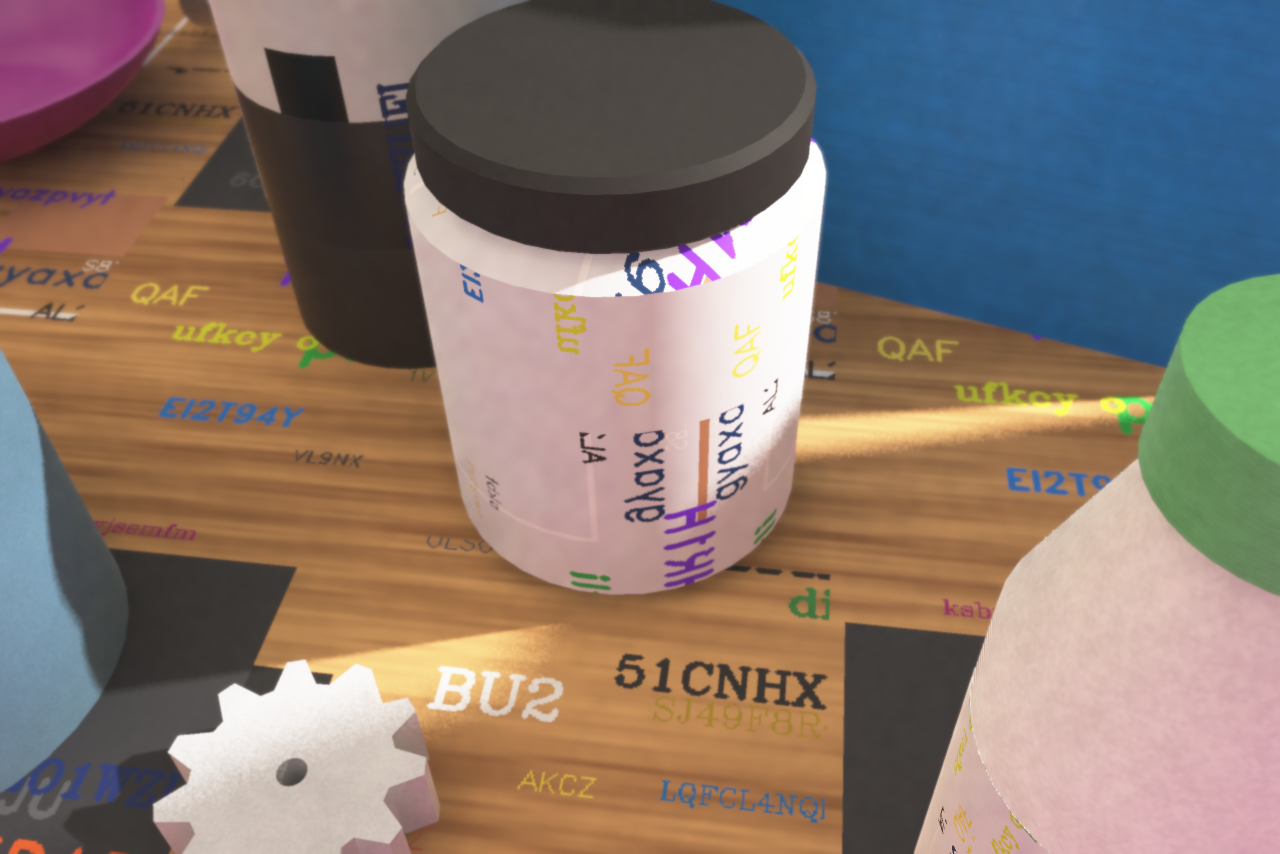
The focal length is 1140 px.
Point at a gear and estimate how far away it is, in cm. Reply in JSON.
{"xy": [302, 772], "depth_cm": 21.4}
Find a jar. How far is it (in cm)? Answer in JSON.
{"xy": [618, 279], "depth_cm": 19.3}
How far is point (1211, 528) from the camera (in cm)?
9.8
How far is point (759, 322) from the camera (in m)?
0.209
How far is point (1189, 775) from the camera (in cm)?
10.9
